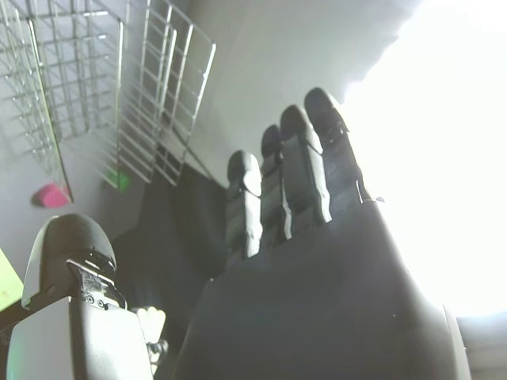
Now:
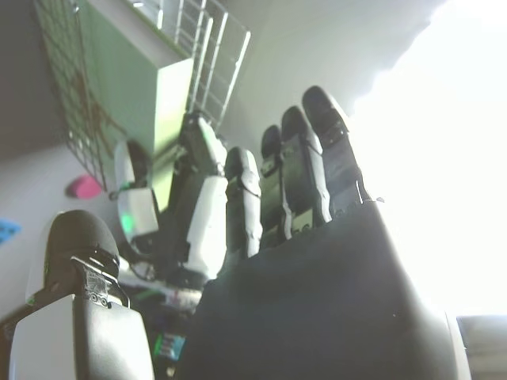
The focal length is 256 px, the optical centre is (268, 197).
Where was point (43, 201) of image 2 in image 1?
[7, 211]
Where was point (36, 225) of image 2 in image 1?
[0, 235]
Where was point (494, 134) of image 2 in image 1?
[457, 147]
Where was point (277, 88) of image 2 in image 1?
[251, 98]
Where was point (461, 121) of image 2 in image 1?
[426, 134]
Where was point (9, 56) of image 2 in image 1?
out of view
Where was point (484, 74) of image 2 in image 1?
[446, 90]
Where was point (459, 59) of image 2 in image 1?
[423, 76]
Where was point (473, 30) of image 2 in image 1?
[435, 48]
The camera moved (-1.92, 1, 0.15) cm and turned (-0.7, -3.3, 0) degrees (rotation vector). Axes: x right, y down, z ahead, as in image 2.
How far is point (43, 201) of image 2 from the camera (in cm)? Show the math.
Same point in image 1: (7, 211)
Lens distortion: too large to triangulate
Estimated depth: about 41.2 cm
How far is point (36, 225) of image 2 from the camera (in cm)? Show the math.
Same point in image 1: (0, 235)
Lens distortion: too large to triangulate
Estimated depth: about 44.2 cm
